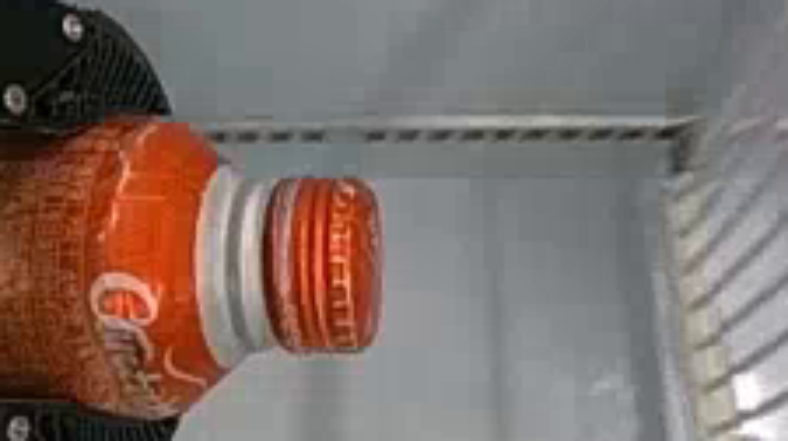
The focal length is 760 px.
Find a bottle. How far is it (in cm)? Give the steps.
Location: (33, 257)
Opposite edges: (80, 131), (80, 404)
Span in pixels = 404 − 131 = 273 px
Actual span ≈ 5.3 cm
Distance = focal length × actual span ÷ span in pixels = 760 × 5.3 ÷ 273 = 14.8 cm
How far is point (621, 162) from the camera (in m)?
0.354
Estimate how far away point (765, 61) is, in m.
0.253
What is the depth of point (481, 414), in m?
0.330
